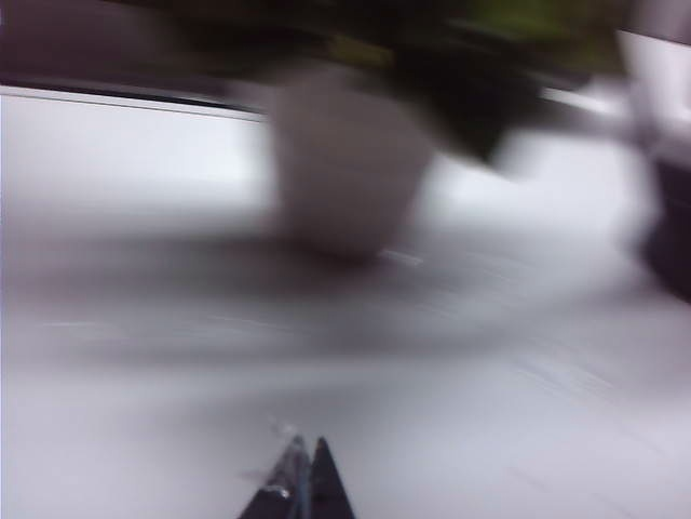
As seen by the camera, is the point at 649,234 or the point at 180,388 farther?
the point at 649,234

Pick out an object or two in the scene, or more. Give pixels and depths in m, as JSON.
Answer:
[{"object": "table", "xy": [162, 411], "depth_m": 0.225}, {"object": "potted plant", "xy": [346, 162], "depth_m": 0.277}]

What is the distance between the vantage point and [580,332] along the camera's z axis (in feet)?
1.093

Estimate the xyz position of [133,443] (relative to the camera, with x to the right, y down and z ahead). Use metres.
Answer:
(-0.094, 0.078, 0.210)

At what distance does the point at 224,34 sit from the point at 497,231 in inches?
10.98

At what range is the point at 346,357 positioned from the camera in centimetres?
27.2

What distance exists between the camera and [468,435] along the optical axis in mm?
250

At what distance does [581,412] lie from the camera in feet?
0.913

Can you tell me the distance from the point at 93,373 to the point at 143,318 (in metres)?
0.040

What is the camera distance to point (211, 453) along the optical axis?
21.4cm

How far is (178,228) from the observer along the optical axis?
1.075 ft

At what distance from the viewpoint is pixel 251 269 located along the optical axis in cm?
31.0

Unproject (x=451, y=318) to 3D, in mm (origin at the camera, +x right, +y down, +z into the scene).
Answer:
(63, 37, 316)

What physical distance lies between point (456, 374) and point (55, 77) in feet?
1.484

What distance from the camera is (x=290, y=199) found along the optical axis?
0.312 m

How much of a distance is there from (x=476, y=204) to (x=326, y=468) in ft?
1.250

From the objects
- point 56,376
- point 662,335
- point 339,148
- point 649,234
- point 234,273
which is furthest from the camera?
point 649,234

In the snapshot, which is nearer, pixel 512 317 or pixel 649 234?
pixel 512 317
